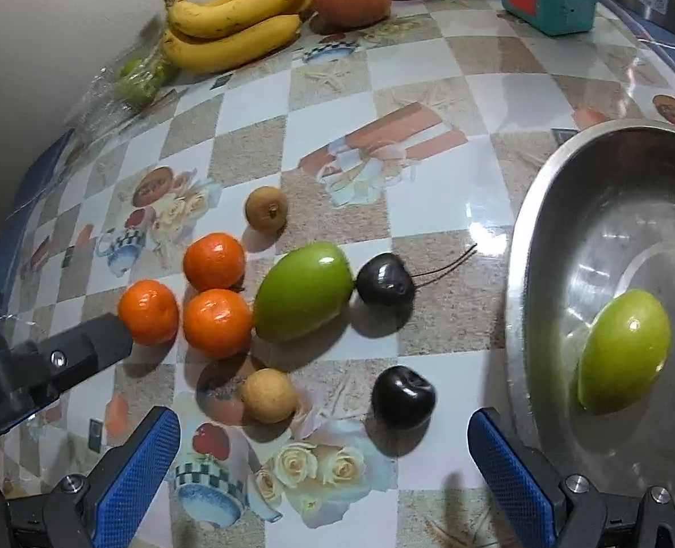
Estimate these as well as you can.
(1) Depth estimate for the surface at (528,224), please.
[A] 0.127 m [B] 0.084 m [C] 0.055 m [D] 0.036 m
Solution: A
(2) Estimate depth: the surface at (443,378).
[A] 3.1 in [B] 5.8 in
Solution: B
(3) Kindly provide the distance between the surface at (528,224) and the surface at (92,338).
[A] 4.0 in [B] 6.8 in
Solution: B
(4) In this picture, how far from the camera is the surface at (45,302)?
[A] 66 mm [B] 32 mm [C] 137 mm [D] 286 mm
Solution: D
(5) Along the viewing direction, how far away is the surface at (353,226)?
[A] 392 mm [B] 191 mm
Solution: B
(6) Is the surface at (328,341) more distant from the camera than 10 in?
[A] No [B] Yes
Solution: A
